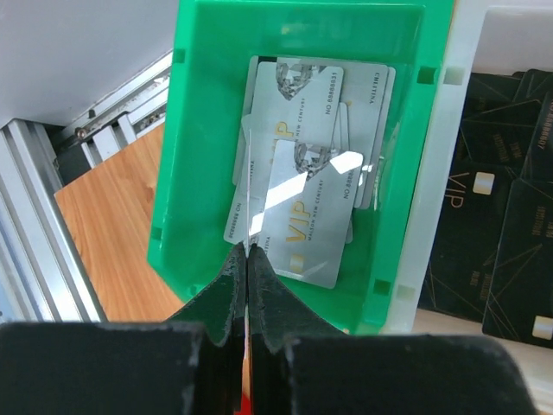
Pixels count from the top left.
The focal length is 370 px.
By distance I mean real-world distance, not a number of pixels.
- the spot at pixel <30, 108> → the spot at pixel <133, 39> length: 113 mm
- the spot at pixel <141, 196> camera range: 282 mm
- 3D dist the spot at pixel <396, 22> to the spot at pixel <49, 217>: 298 mm
